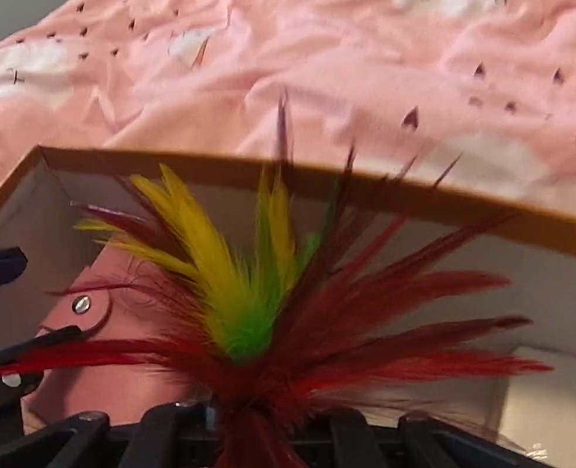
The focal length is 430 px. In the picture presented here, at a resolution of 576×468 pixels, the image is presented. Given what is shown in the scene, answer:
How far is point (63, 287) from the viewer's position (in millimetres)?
217

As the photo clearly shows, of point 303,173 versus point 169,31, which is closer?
point 303,173

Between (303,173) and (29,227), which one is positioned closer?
(303,173)

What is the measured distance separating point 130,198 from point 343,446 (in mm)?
153

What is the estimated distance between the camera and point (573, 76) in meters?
0.327

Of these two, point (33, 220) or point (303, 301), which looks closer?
point (303, 301)

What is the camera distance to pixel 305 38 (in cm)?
39.3

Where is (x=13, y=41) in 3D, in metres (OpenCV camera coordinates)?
(-0.359, -0.272, 0.468)

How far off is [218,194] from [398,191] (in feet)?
0.229

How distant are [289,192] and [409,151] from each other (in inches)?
5.41

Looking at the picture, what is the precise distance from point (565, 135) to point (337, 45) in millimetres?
222

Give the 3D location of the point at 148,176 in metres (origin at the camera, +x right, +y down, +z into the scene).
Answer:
(-0.057, -0.025, 0.175)

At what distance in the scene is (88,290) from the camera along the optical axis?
19.2cm

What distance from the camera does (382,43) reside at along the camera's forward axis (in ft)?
1.256

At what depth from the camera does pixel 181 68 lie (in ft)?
1.297

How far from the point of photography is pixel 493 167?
0.793 feet

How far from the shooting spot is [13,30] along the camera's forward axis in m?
1.173

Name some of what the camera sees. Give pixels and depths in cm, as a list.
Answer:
- feather shuttlecock (256, 320): 12.0 cm
